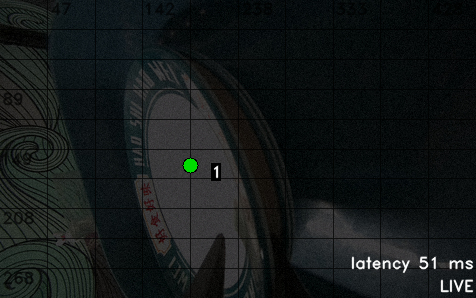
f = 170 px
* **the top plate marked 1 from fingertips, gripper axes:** Left by 4.4 centimeters / up by 1.0 centimeters / forward by 5.9 centimeters
